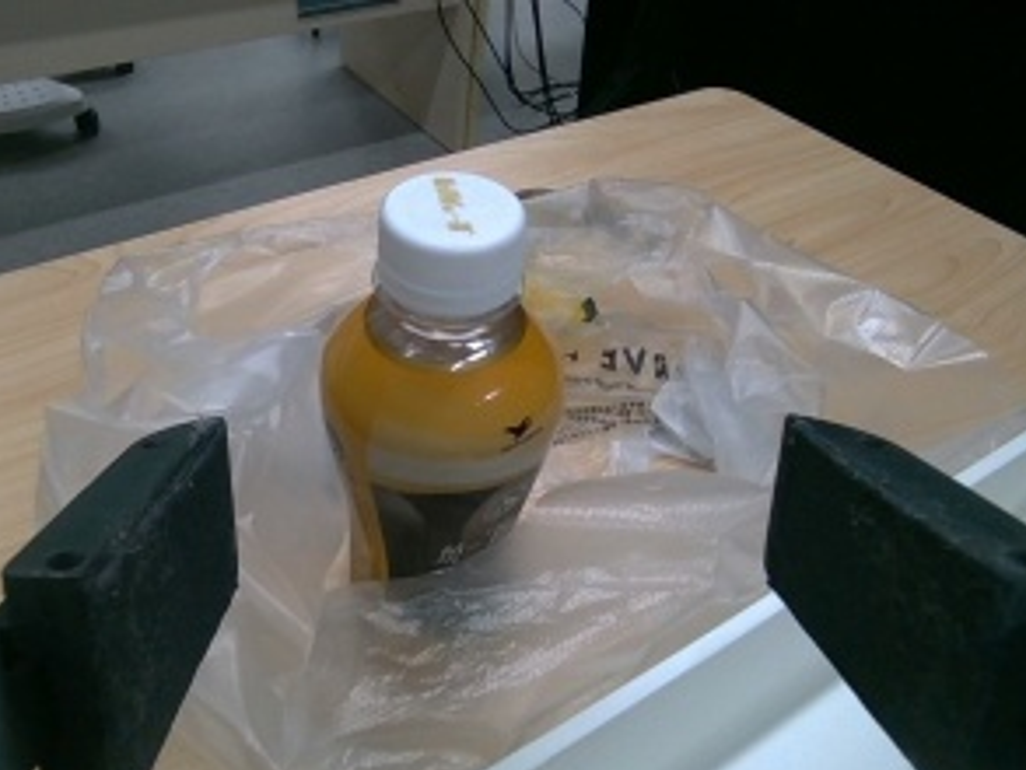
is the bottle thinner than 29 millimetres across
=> nope
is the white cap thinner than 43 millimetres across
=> yep
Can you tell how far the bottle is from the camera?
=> ~162 millimetres
